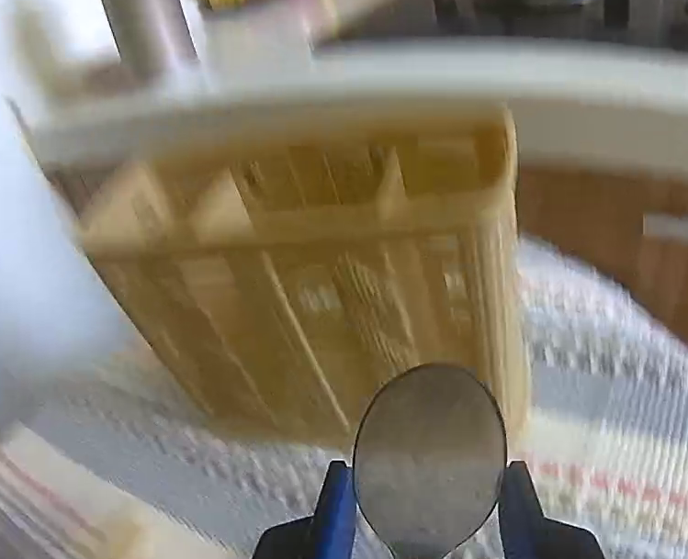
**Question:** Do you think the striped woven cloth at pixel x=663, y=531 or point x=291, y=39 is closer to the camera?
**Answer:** The striped woven cloth at pixel x=663, y=531

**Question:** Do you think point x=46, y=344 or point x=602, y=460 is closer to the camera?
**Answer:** Point x=602, y=460

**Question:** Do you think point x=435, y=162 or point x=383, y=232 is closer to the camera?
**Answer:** Point x=383, y=232

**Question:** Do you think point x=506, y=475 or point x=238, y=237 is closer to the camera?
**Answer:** Point x=506, y=475

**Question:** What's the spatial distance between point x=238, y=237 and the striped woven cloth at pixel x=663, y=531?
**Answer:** 22.4 cm

